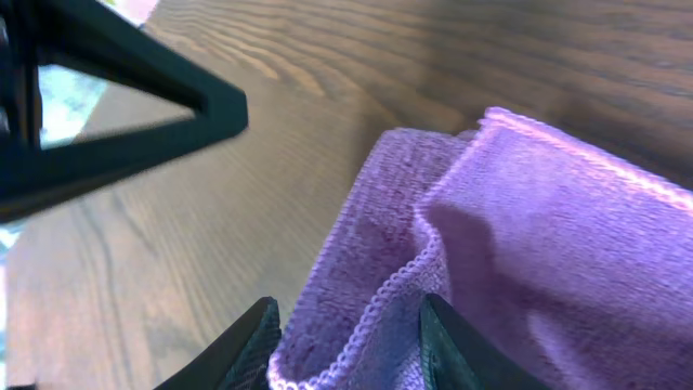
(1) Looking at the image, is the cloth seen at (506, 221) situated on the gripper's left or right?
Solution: The side of the gripper that the cloth seen at (506, 221) is on is the right.
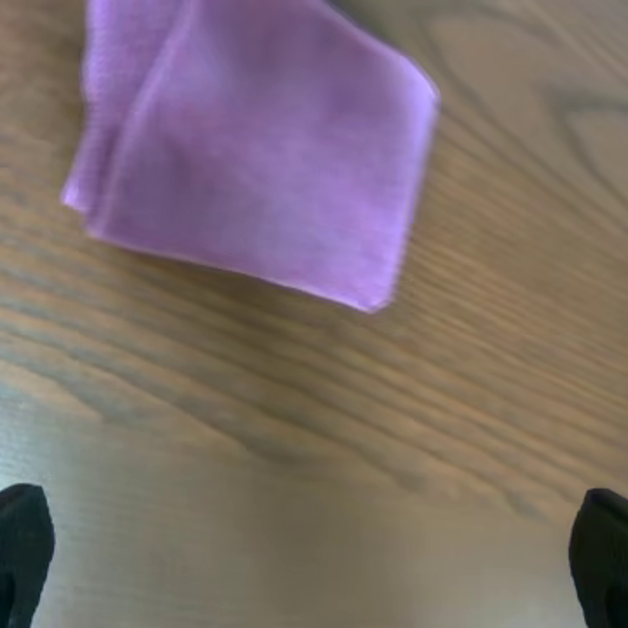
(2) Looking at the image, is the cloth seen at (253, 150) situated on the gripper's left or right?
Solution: The side of the gripper that the cloth seen at (253, 150) is on is the left.
